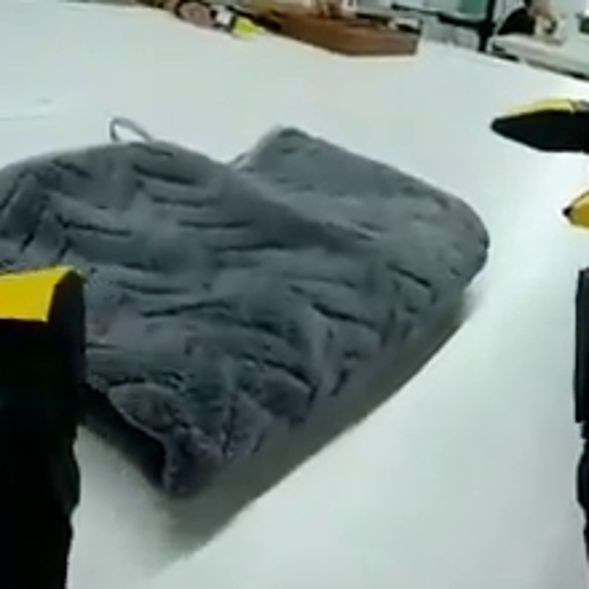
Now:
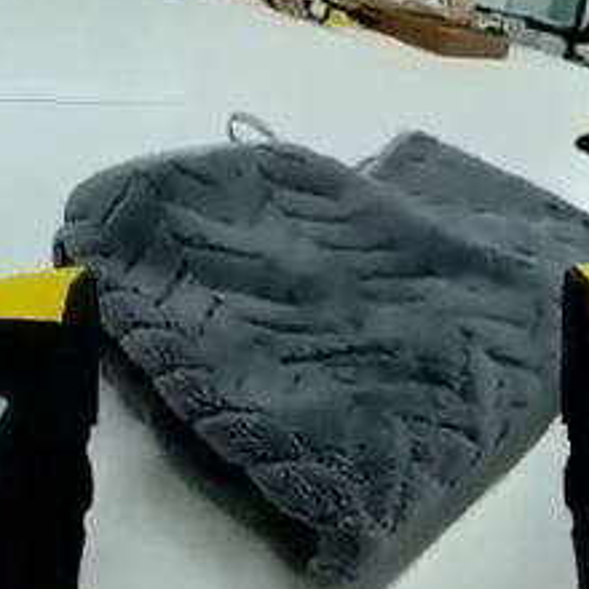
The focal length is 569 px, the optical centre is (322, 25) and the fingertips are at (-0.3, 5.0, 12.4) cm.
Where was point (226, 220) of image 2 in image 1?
[101, 206]
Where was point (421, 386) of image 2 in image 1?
[250, 332]
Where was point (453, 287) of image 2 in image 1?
[292, 256]
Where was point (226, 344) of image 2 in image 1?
[97, 301]
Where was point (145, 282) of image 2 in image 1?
[36, 256]
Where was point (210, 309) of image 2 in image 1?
[86, 276]
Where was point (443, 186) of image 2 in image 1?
[308, 174]
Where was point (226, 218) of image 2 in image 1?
[101, 204]
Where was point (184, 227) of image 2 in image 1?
[66, 212]
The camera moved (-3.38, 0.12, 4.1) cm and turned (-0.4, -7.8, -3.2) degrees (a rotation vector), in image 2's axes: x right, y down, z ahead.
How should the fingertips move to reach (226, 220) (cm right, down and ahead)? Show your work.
Same point in image 1: (101, 206)
Lens distortion: too large to triangulate
Estimated depth ≈ 19.2 cm
Right of the camera ≈ -3.4 cm
Down from the camera ≈ 6.9 cm
Offset = (right, down, depth) - fingertips = (-3.4, 6.9, 19.2) - (-0.3, 5.0, 12.4) = (-3.1, 1.9, 6.8) cm
Would closing now pinch that exact spot? no
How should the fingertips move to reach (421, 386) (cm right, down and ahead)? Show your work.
Same point in image 1: (250, 332)
Lens distortion: too large to triangulate
Estimated depth ≈ 13.4 cm
Right of the camera ≈ 2.8 cm
Down from the camera ≈ 10.1 cm
Offset = (right, down, depth) - fingertips = (2.8, 10.1, 13.4) - (-0.3, 5.0, 12.4) = (3.1, 5.1, 1.0) cm
Would closing now pinch that exact spot? no
